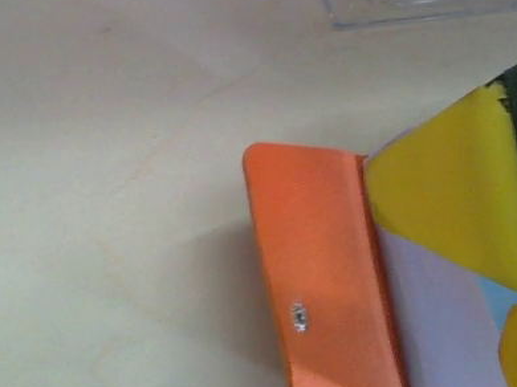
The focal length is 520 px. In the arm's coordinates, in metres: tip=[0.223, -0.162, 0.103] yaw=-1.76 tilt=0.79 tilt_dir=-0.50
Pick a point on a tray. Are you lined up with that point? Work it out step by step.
Tray: at (431, 0)
Where the gripper would land, going straight down: (163, 317)
Gap right in the image ≈ 0.119 m
Gap up in the image ≈ 0.137 m
Image right, in the arm's axes = (cos(yaw), sin(yaw)) = (cos(-1.76), sin(-1.76)) = (-0.188, -0.982)
Image up, in the arm's axes = (-sin(yaw), cos(yaw)) = (0.982, -0.188)
Move = gap right · image right + gap up · image up = 0.119 · (-0.188, -0.982) + 0.137 · (0.982, -0.188) = (0.112, -0.143) m
Goal = tip + move = (0.223, -0.162) + (0.112, -0.143) = (0.335, -0.305) m
Distance to move = √(0.112² + (-0.143)²) = 0.182 m
Lined up (within 0.02 m)? 0.182 ≥ 0.02, so no
